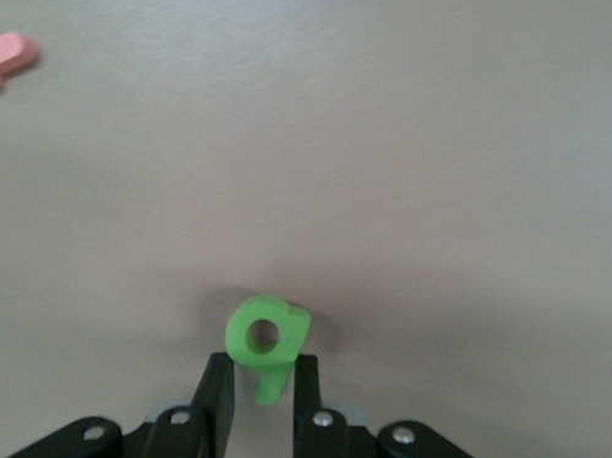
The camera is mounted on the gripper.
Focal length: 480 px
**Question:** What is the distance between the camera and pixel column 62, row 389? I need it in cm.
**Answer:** 17.9

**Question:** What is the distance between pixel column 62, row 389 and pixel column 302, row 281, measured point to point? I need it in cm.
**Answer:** 10.0

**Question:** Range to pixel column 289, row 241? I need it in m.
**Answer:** 0.169

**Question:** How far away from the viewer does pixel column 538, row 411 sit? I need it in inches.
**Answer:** 6.9

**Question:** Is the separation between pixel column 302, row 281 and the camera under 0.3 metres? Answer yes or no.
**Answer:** Yes.

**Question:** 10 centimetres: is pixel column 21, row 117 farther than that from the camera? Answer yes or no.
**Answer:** Yes.

